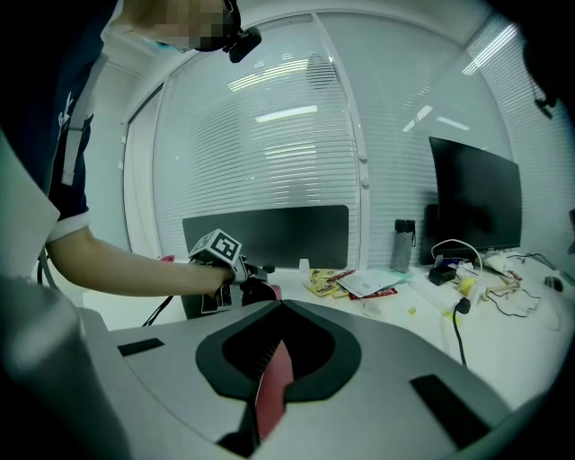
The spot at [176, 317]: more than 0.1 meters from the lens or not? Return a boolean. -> true
